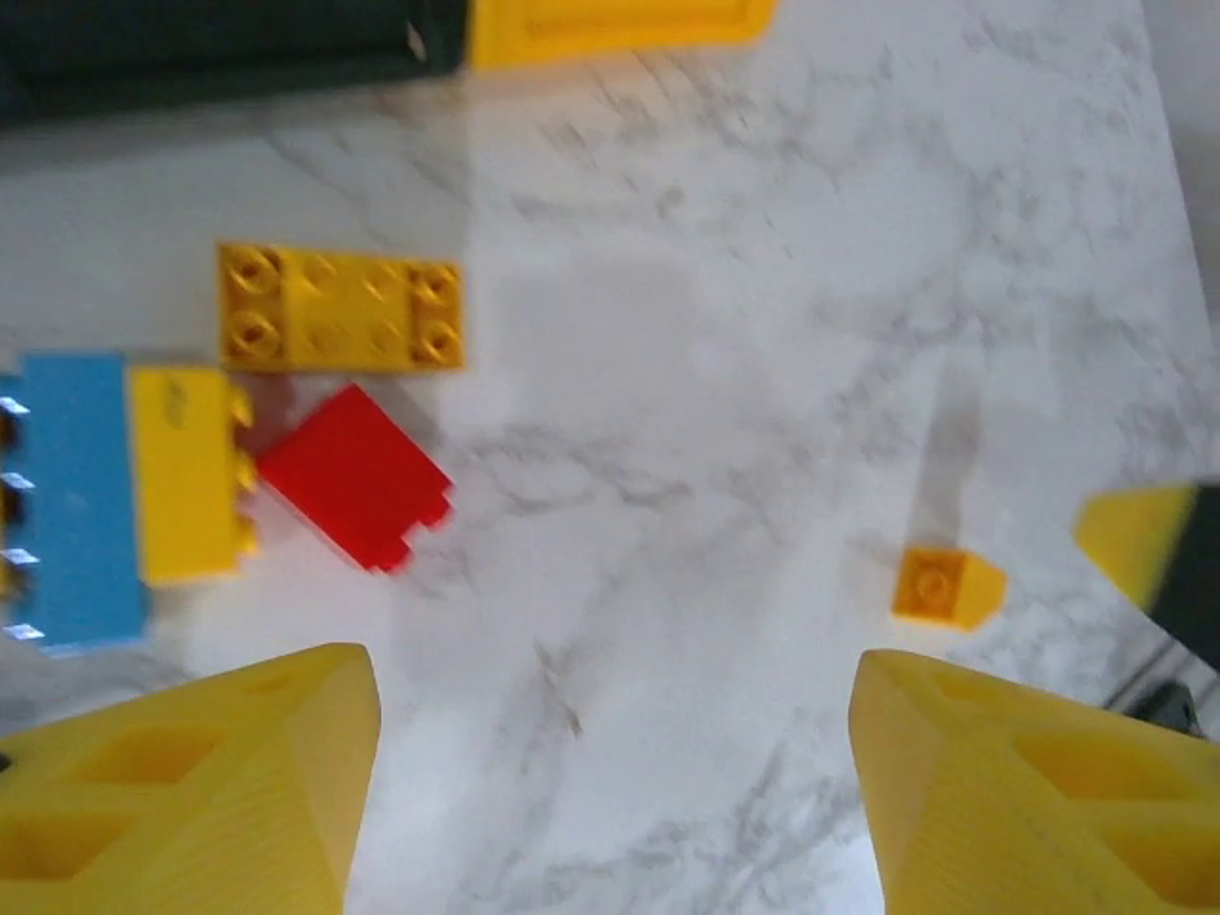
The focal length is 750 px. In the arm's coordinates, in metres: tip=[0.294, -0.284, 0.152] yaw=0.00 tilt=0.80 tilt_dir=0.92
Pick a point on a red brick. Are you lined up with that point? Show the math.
Red brick: at (357, 475)
Going straight down, the gripper lands at: (361, 592)
Offset right in the picture ≈ -0.009 m
Offset up in the picture ≈ 0.032 m
Picture right, in the arm's axes = (cos(yaw), sin(yaw)) = (cos(0.00), sin(0.00)) = (1.000, 0.000)
Picture up, in the arm's axes = (-sin(yaw), cos(yaw)) = (0.000, 1.000)
Move = offset right × picture right + offset up × picture up = -0.009 × (1.000, 0.000) + 0.032 × (0.000, 1.000) = (-0.009, 0.032) m
New position = tip + move = (0.294, -0.284) + (-0.009, 0.032) = (0.285, -0.252) m
Length of the move = √((-0.009)² + 0.032²) = 0.033 m
Lined up (within 0.02 m)? 0.033 ≥ 0.02, so no
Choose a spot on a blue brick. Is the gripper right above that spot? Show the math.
Blue brick: at (77, 500)
Going straight down, the gripper lands at: (361, 592)
Offset right in the picture ≈ -0.067 m
Offset up in the picture ≈ 0.024 m
Picture right, in the arm's axes = (cos(yaw), sin(yaw)) = (cos(0.00), sin(0.00)) = (1.000, 0.000)
Picture up, in the arm's axes = (-sin(yaw), cos(yaw)) = (0.000, 1.000)
Move = offset right × picture right + offset up × picture up = -0.067 × (1.000, 0.000) + 0.024 × (0.000, 1.000) = (-0.067, 0.024) m
New position = tip + move = (0.294, -0.284) + (-0.067, 0.024) = (0.227, -0.260) m
Length of the move = √((-0.067)² + 0.024²) = 0.071 m
Lined up (within 0.02 m)? 0.071 ≥ 0.02, so no
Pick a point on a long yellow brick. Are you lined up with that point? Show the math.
Long yellow brick: at (340, 311)
Going straight down, the gripper lands at: (361, 592)
Offset right in the picture ≈ -0.013 m
Offset up in the picture ≈ 0.075 m
Picture right, in the arm's axes = (cos(yaw), sin(yaw)) = (cos(0.00), sin(0.00)) = (1.000, 0.000)
Picture up, in the arm's axes = (-sin(yaw), cos(yaw)) = (0.000, 1.000)
Move = offset right × picture right + offset up × picture up = -0.013 × (1.000, 0.000) + 0.075 × (0.000, 1.000) = (-0.013, 0.075) m
New position = tip + move = (0.294, -0.284) + (-0.013, 0.075) = (0.281, -0.209) m
Length of the move = √((-0.013)² + 0.075²) = 0.076 m
Lined up (within 0.02 m)? 0.076 ≥ 0.02, so no
